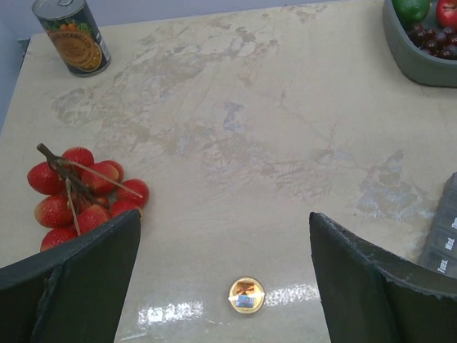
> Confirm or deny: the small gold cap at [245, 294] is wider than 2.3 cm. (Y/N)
Y.
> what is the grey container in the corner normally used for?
holding things like produce
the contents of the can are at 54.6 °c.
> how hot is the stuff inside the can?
it's at 54.6 °c.
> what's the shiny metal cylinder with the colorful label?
a food can
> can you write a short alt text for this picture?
a robot gripper hovers over a pale marbled surface with food items scattered around its edges.
